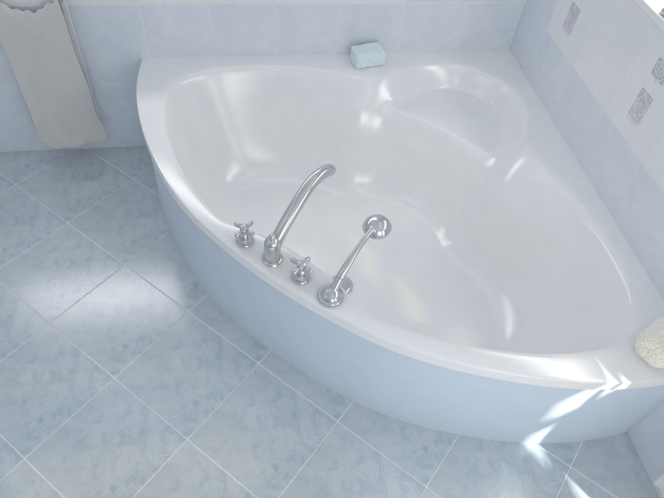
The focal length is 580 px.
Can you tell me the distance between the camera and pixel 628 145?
5.88 feet

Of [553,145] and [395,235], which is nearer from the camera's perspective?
[553,145]

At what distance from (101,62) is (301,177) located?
2.99ft

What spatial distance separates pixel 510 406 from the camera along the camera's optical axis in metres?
1.65

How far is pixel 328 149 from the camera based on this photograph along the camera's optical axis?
243cm

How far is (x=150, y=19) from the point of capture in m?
2.16

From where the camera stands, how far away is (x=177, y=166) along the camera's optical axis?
74.6 inches

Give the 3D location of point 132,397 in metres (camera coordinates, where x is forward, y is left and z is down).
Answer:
(1.85, 0.64, 0.48)

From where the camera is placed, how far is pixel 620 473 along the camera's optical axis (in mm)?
1806

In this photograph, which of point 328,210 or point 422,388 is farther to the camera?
point 328,210

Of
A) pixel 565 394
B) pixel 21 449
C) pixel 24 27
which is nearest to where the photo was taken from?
pixel 565 394

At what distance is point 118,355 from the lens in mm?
1939

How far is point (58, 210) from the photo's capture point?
2325mm

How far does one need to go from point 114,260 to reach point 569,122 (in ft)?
5.80

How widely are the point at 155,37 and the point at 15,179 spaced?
2.81 feet

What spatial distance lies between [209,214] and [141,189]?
802mm

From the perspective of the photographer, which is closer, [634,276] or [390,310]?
[634,276]

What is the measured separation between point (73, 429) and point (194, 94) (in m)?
1.28

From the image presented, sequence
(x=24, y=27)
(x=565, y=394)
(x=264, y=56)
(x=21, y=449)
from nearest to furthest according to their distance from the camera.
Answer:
(x=565, y=394) < (x=21, y=449) < (x=24, y=27) < (x=264, y=56)

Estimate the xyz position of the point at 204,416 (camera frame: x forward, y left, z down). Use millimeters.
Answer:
(1824, 404, 532)

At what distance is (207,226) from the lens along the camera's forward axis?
1740 millimetres

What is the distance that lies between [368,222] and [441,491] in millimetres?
843

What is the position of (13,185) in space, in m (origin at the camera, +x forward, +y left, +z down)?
(2.39, 1.32, -0.26)
